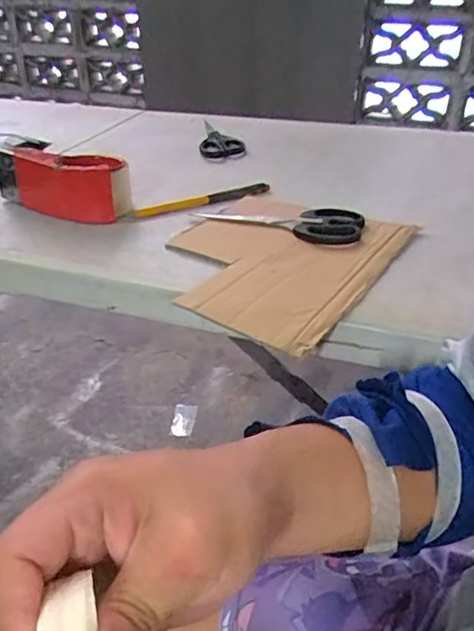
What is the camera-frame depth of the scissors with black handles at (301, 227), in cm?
56.3
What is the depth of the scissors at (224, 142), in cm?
84.6
